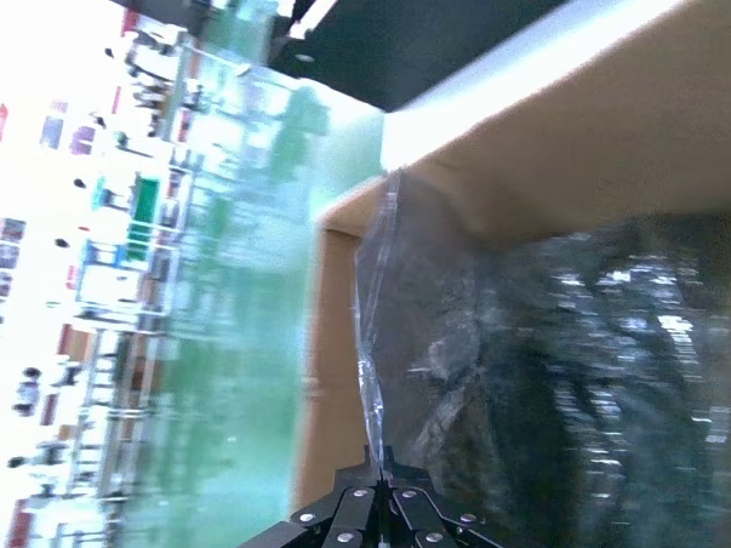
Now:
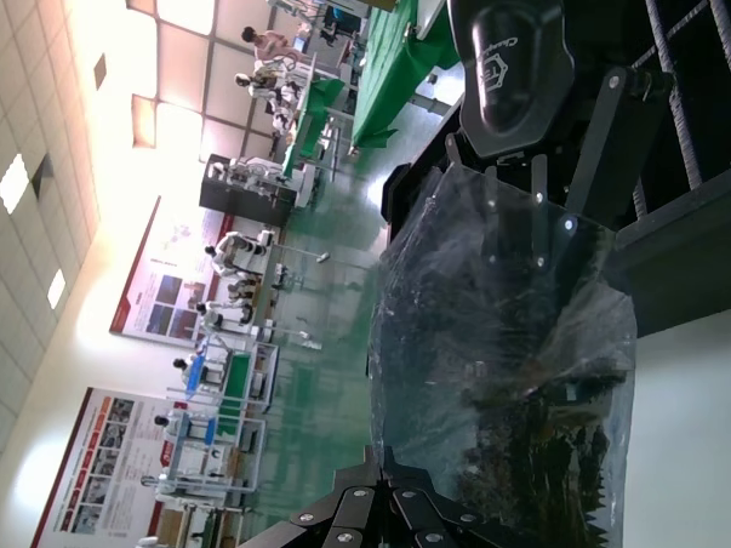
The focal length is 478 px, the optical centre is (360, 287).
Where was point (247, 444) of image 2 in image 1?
[159, 272]
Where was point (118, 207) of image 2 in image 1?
out of view
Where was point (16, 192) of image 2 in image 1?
out of view
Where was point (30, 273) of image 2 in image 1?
out of view
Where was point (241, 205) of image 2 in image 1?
[148, 0]
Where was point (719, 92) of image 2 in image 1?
out of view
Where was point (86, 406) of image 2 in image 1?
out of view
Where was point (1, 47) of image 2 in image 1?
out of view
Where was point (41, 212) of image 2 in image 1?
out of view
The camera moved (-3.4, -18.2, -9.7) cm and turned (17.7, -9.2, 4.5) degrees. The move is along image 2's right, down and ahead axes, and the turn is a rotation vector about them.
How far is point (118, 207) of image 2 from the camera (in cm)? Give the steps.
In image 1: out of view, so can't triangulate
Estimated depth ≈ 796.7 cm
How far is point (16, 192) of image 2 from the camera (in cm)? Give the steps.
In image 1: out of view, so can't triangulate
Estimated depth ≈ 509.2 cm
